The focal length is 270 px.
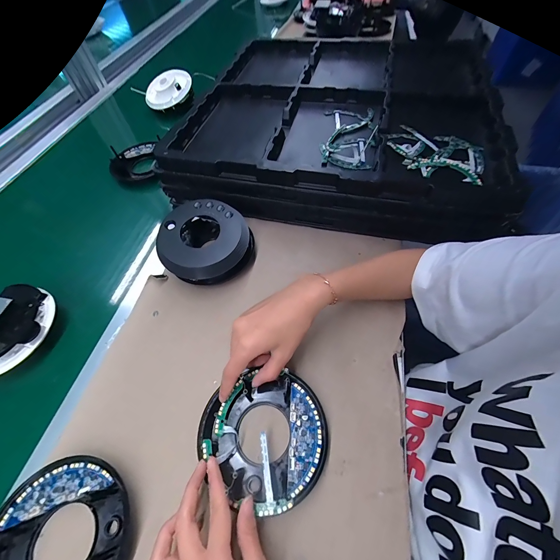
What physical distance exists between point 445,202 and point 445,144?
0.127m

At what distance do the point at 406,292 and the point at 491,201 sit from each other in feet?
0.501

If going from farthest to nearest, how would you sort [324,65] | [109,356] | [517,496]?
[324,65]
[109,356]
[517,496]

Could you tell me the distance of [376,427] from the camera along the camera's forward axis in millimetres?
292

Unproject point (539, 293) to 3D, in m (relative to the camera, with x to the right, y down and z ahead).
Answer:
(0.201, 0.010, 0.210)

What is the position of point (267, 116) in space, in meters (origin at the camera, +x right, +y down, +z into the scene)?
(-0.022, -0.281, 0.464)

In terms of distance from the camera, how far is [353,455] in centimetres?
27.7

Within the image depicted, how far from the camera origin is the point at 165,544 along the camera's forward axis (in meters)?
0.221

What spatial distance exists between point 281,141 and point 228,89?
188mm

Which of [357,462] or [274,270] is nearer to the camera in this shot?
[357,462]

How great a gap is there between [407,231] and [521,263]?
0.181m

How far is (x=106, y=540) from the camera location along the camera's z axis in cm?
24.6

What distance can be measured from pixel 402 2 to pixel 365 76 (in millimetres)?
353

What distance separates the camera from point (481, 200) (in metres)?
0.338

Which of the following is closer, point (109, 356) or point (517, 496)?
point (517, 496)

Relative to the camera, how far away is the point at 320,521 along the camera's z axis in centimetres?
25.2

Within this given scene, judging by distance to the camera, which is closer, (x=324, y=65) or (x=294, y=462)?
(x=294, y=462)

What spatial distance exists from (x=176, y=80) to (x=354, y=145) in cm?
49.0

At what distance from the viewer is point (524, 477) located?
0.205m

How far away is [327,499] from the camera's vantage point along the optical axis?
0.260 metres

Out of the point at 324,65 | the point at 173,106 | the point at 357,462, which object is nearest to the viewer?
the point at 357,462

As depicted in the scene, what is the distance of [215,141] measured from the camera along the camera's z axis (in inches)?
18.13

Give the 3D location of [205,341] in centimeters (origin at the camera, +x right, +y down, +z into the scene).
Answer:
(-10.3, 8.5, 37.3)
